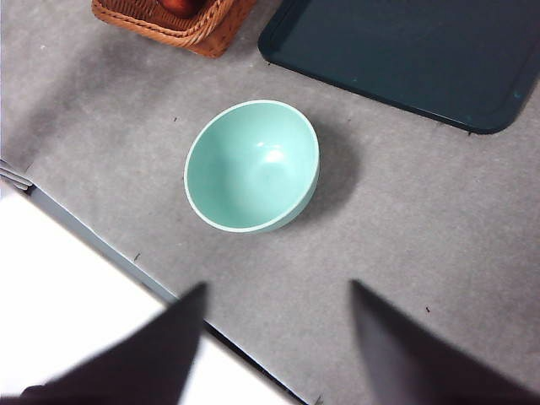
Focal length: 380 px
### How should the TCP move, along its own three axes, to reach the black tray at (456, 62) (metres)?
It's 0.160 m right, 0.064 m up and 0.259 m forward.

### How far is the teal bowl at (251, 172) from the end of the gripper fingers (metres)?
About 0.251 m straight-line.

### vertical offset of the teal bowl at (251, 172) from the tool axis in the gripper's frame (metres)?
In the tool frame, the vertical correction needed to align with the teal bowl at (251, 172) is 0.034 m down.

